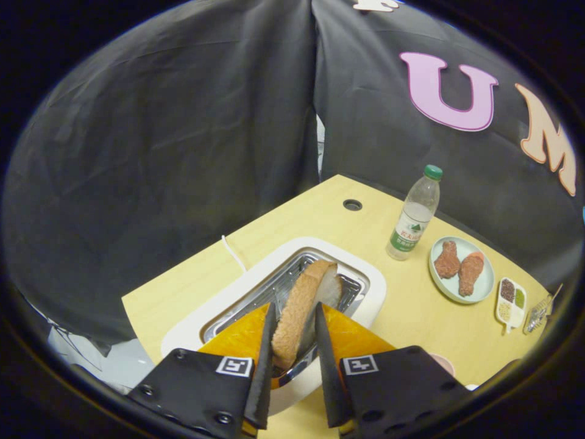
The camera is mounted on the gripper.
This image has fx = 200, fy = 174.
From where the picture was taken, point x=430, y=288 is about thirty-one centimetres away.
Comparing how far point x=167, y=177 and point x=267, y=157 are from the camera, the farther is point x=267, y=157.
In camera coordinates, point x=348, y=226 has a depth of forty-eight centimetres.
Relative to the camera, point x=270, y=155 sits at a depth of sixty-five centimetres.
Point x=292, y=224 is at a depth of fifty centimetres.
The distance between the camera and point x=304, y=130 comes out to sixty-eight centimetres.
